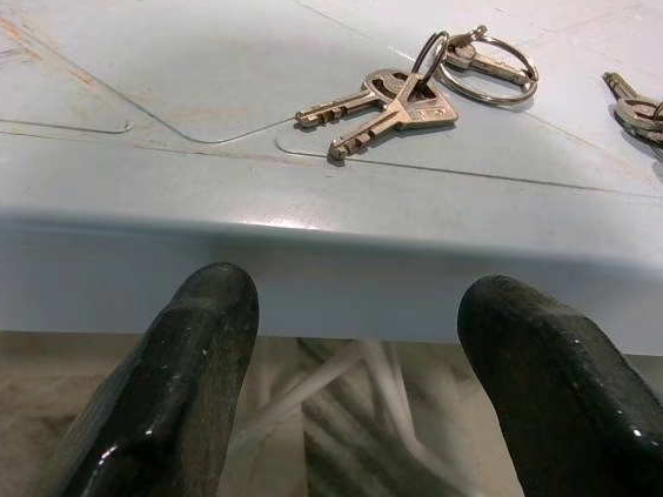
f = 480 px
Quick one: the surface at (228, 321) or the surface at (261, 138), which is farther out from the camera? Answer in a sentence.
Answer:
Of the surface at (261, 138) and the surface at (228, 321), the camera is farther from the surface at (261, 138).
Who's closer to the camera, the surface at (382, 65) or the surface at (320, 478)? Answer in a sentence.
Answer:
From the camera's viewpoint, the closer of the surface at (382, 65) and the surface at (320, 478) is the surface at (382, 65).
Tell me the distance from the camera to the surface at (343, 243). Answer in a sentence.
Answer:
The surface at (343, 243) has a depth from the camera of 114 mm.
